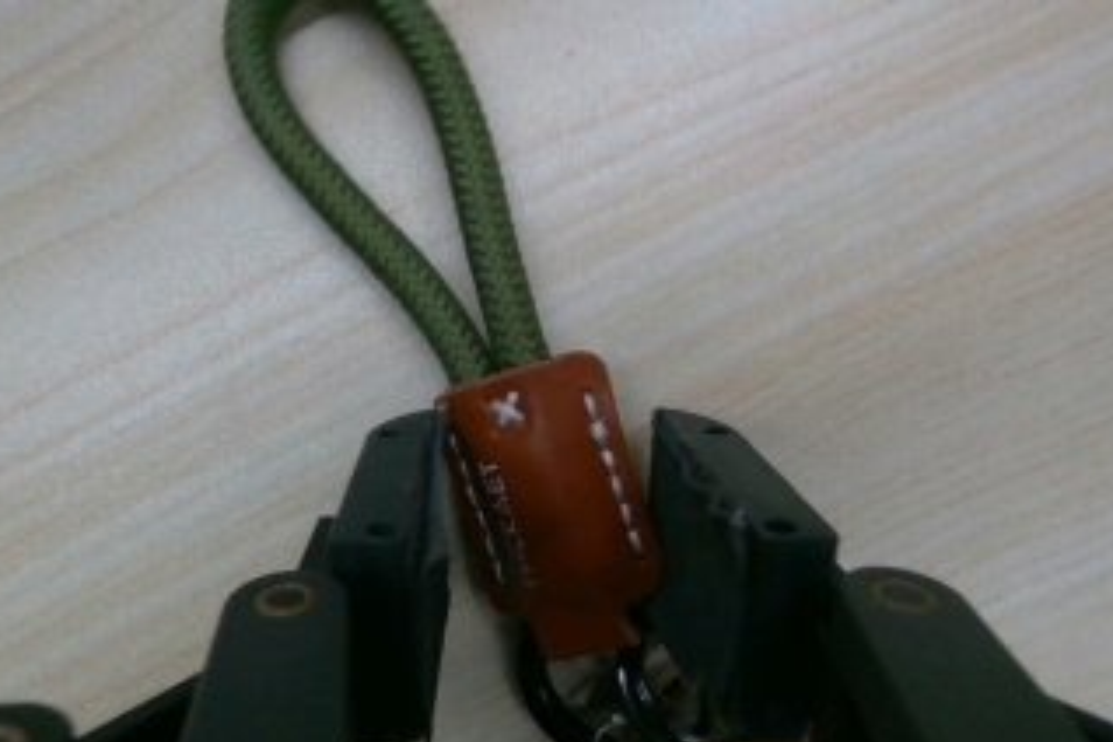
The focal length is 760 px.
What would the orange leather tag near 554,523 measure tip to tip, in cm? Round it. Format: JSON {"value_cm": 3}
I'm about to grab the orange leather tag near 554,523. How wide is it, in cm? Round it. Format: JSON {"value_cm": 2}
What is the Euclidean distance between the orange leather tag near 554,523 and the keychain strap near 474,358, in cm? Round it. Format: JSON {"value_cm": 3}
